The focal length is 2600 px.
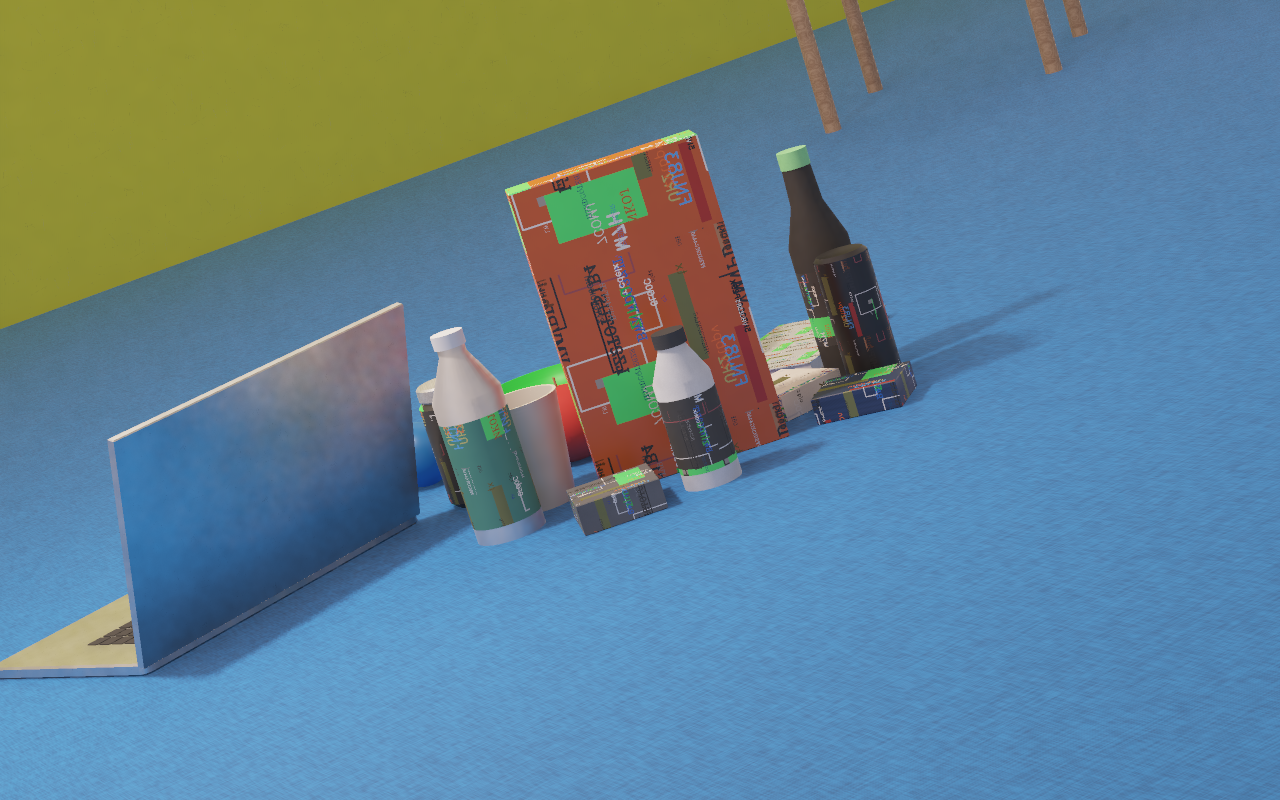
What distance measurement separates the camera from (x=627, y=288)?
235.5cm

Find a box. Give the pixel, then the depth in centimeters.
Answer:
[617, 499], 227.1 centimeters

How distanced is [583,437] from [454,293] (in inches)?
54.94

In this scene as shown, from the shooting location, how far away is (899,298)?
9.343 ft

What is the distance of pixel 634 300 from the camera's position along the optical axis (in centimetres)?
235.8

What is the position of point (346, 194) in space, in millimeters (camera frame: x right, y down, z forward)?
(-641, -449, 5687)

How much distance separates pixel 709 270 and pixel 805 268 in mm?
179

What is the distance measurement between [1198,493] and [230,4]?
4.005m

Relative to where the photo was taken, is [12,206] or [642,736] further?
[12,206]

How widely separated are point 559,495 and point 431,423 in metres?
0.168

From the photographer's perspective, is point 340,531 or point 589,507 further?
point 340,531

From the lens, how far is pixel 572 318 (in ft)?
7.724

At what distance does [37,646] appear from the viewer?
8.058 feet

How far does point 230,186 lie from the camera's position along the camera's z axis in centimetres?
556.6

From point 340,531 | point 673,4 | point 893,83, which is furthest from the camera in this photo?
point 673,4

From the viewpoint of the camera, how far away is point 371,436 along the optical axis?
243.8 cm

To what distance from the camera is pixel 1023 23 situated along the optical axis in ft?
16.430

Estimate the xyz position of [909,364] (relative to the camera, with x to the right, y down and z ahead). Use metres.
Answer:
(0.251, -0.033, 2.422)
